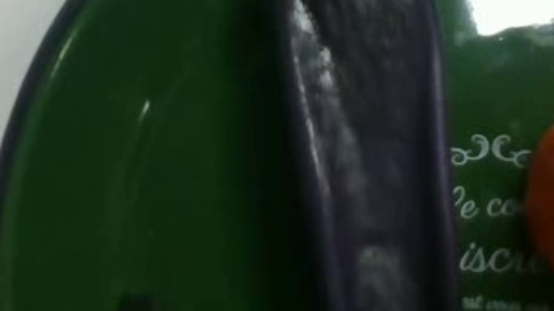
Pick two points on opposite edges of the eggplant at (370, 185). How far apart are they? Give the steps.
True span ≈ 3.3 cm
Opposite edges: (302, 195), (449, 175)
Span in the image = √((449 - 302)² + (195 - 175)²) = 148 px
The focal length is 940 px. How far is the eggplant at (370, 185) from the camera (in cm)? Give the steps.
Depth = focal length · true span / span in the image = 940 · 3.3 / 148 = 21.0 cm
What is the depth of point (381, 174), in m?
0.21
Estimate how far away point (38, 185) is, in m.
0.21
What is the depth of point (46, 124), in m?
0.22
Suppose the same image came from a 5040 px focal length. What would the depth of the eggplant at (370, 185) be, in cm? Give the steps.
Depth = focal length · true span / span in the image = 5040 · 3.3 / 148 = 112.4 cm
